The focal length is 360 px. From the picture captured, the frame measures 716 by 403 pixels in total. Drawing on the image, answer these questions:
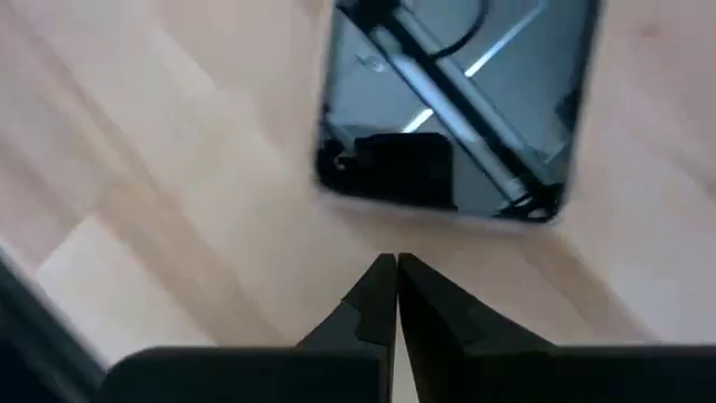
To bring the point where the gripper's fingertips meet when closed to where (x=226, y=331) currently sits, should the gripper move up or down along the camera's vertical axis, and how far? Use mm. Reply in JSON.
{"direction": "down", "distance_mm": 24}

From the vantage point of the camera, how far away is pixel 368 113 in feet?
0.356

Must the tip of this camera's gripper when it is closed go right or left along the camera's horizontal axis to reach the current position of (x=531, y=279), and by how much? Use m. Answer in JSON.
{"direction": "right", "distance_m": 0.042}

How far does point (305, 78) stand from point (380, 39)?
2.5 cm

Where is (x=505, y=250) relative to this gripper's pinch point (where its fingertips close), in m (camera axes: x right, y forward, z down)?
(0.033, 0.000, -0.004)

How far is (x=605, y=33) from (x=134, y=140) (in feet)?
0.484

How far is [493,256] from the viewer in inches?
4.31

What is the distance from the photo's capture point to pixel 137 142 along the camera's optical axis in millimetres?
118

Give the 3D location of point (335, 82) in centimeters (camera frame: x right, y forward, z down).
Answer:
(-0.8, 10.9, -3.7)

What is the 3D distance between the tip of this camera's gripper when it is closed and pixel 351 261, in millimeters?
14

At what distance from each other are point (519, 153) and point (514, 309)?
0.047 m

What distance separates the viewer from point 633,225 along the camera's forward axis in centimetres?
10.5

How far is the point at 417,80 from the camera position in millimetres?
107

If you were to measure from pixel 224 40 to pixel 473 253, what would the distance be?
0.102 m

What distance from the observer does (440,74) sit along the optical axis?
0.106 m

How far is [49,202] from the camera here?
0.122 metres

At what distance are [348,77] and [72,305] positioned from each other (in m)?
0.123

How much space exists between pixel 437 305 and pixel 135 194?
0.105 m

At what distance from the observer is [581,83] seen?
0.339ft

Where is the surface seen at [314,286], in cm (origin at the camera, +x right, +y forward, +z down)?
(-1.4, 11.6, 2.6)

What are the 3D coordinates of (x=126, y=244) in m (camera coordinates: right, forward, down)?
(-0.079, 0.121, 0.014)

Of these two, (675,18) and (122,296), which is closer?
(675,18)

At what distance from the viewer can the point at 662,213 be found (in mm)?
104
